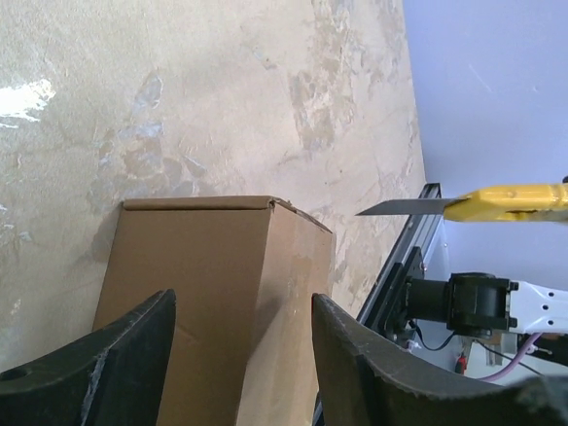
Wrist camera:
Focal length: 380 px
Should the camera pan right to bring the yellow utility knife at pixel (516,203) to the centre of the shot? yes
Would a small pan to the right move the yellow utility knife at pixel (516,203) closer to the edge of the picture? no
